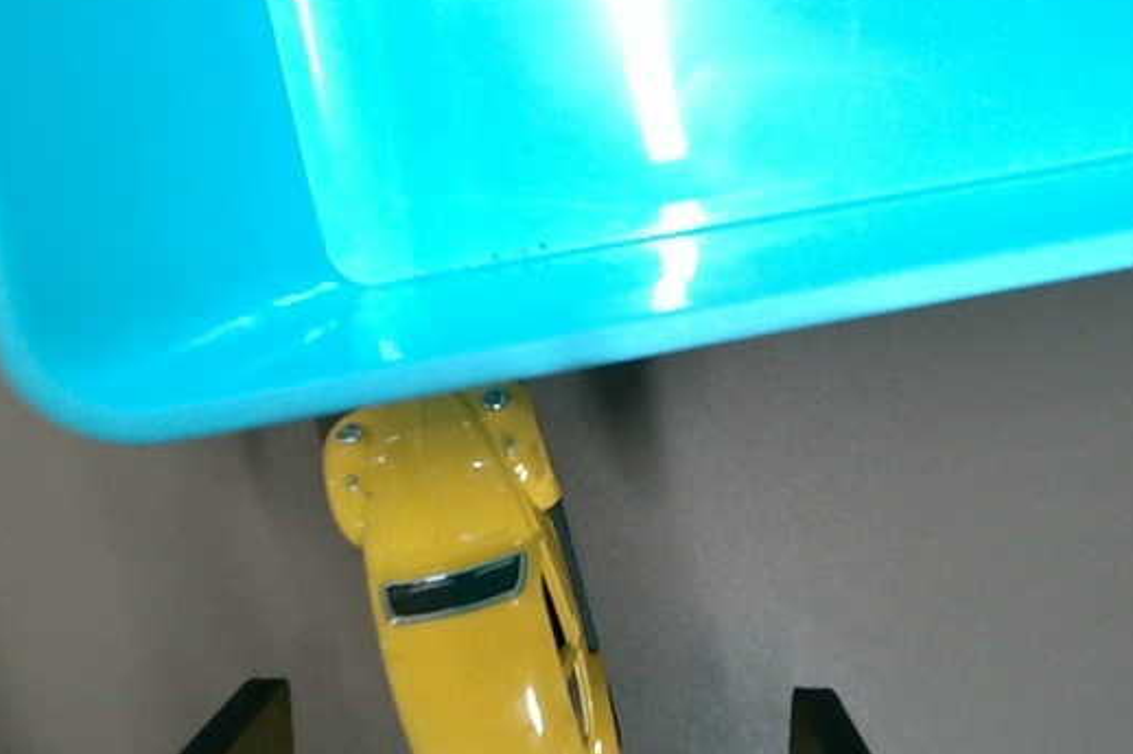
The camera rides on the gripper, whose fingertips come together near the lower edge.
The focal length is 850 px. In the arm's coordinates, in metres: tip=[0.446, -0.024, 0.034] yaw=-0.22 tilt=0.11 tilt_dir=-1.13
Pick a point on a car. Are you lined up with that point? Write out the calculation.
Car: pixel (475, 604)
Spot straight below the gripper: (541, 716)
Gap right in the image ~ -0.013 m
Gap up in the image ~ 0.025 m
Image right, in the arm's axes = (cos(yaw), sin(yaw)) = (cos(-0.22), sin(-0.22)) = (0.976, -0.218)
Image up, in the arm's axes = (-sin(yaw), cos(yaw)) = (0.218, 0.976)
Move = gap right * image right + gap up * image up = -0.013 * (0.976, -0.218) + 0.025 * (0.218, 0.976) = (-0.007, 0.027) m
Target = tip + move = (0.446, -0.024) + (-0.007, 0.027) = (0.439, 0.003) m
Distance to move = sqrt((-0.007)**2 + 0.027**2) = 0.028 m
Lined up (within 0.02 m)? 0.028 >= 0.02, so no
